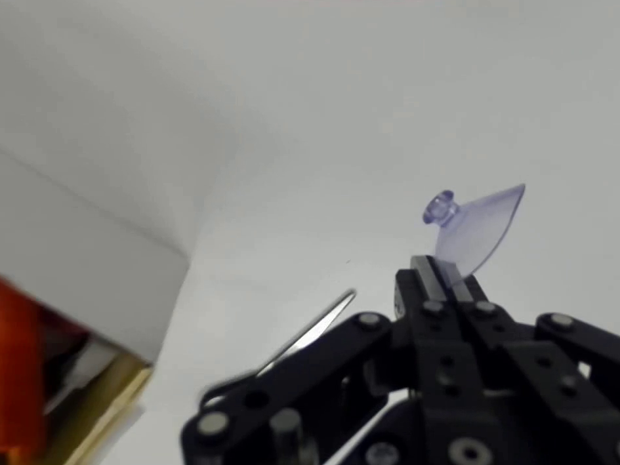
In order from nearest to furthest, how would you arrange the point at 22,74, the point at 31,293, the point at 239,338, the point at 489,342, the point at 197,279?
the point at 489,342, the point at 31,293, the point at 22,74, the point at 197,279, the point at 239,338

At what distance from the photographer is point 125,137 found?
0.814 ft

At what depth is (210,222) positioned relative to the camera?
273mm

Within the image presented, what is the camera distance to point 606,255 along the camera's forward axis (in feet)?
1.008

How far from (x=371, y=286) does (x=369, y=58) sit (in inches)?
5.73

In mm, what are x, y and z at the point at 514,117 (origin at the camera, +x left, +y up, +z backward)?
(-122, 69, -259)

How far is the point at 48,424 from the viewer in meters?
0.259

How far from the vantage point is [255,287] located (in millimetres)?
296

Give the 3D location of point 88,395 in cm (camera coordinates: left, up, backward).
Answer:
(11.8, -8.8, -25.2)

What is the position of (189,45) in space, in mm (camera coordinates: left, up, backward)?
(60, 94, -231)

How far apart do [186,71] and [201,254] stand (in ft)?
0.350

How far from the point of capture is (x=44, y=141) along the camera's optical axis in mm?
246

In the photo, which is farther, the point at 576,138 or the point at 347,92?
the point at 576,138

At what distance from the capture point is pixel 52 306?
0.177m

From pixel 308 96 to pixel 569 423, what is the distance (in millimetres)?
207

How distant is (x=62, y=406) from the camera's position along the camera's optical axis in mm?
265

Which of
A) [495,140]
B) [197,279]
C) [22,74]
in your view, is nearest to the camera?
[22,74]

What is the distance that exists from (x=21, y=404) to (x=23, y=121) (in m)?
0.139

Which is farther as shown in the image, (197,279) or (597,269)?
(597,269)

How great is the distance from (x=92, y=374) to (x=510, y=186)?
0.889 feet

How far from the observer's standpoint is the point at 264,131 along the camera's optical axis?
0.827 feet

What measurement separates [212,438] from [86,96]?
21.1cm

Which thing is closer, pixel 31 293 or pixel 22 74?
pixel 31 293
